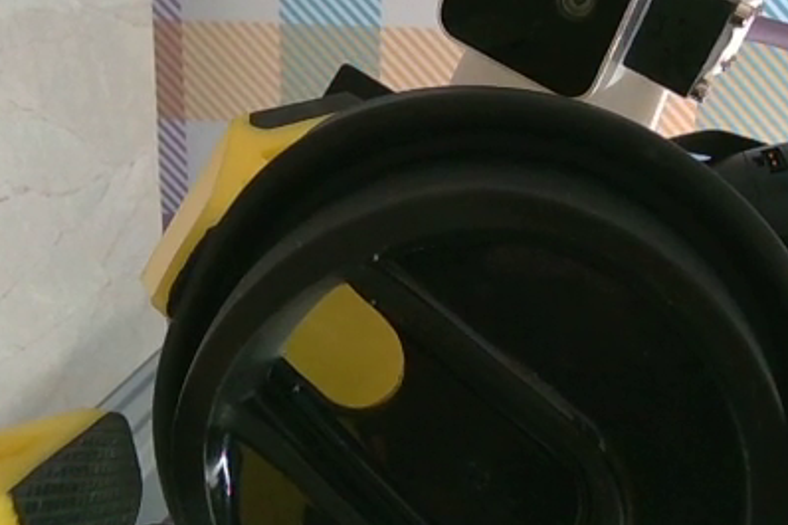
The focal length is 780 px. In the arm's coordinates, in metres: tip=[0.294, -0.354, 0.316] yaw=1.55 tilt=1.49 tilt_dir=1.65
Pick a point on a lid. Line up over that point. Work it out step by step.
Lid: at (505, 389)
Where the gripper would land: (460, 447)
Gap right in the image ≈ 0.002 m
Gap up in the image ≈ 0.006 m
Image right, in the arm's axes = (cos(yaw), sin(yaw)) = (cos(1.55), sin(1.55)) = (0.021, 1.000)
Image up, in the arm's axes = (-sin(yaw), cos(yaw)) = (-1.000, 0.021)
Move = gap right × image right + gap up × image up = 0.002 × (0.021, 1.000) + 0.006 × (-1.000, 0.021) = (-0.006, 0.002) m
Goal = tip + move = (0.294, -0.354) + (-0.006, 0.002) = (0.288, -0.352) m
Length of the move = √((-0.006)² + 0.002²) = 0.006 m
Lined up to begin with (within 0.02 m)? 0.006 < 0.02, so yes
